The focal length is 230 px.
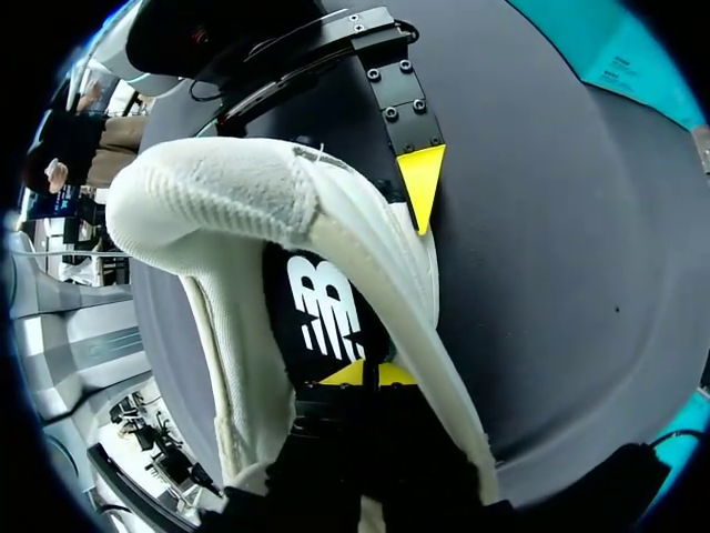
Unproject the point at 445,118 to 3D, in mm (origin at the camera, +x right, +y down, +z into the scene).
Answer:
(43, -92, 112)

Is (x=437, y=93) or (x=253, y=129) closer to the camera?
(x=437, y=93)

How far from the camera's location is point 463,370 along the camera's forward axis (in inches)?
4.78

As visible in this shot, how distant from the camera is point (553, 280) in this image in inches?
4.08

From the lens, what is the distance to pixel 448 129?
112 mm

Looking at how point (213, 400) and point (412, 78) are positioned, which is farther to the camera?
point (213, 400)

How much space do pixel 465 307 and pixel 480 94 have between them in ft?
0.438

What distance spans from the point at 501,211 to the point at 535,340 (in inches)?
3.03

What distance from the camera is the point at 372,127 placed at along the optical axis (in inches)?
4.86

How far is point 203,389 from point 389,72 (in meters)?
0.324

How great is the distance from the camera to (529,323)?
0.109m

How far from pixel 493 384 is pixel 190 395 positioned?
34.6 cm

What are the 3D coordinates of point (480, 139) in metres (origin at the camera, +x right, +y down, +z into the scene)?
(0.062, -0.077, 0.108)

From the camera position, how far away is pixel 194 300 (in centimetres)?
5.9

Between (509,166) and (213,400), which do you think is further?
(213,400)

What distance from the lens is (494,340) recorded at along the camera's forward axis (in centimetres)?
11.5

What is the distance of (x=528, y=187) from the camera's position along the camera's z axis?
103 mm
